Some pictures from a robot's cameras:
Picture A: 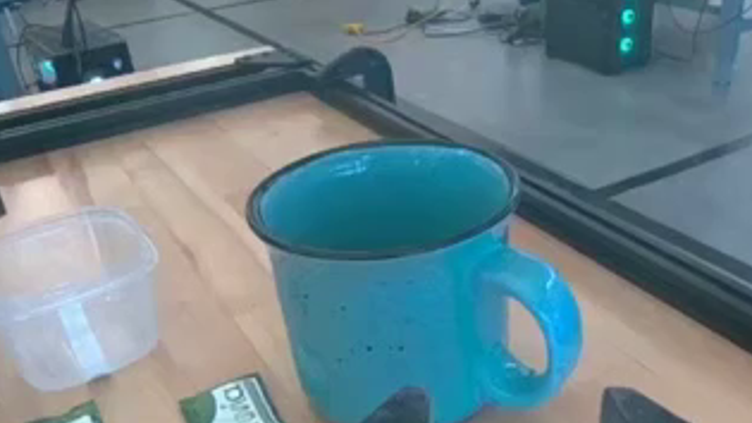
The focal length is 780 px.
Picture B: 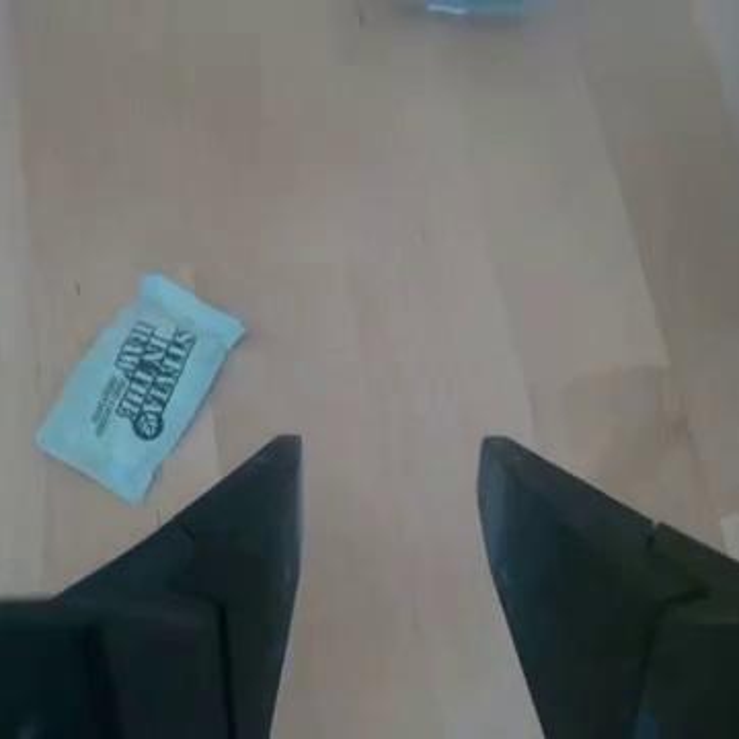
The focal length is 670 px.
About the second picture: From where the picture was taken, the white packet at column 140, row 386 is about 19 centimetres away.
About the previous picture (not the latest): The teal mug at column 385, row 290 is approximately 10 centimetres in width.
